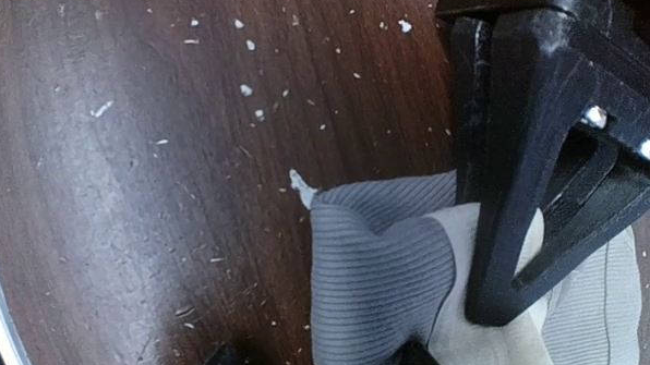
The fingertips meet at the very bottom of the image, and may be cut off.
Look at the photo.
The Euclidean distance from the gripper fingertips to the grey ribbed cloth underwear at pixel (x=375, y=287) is 3 centimeters.
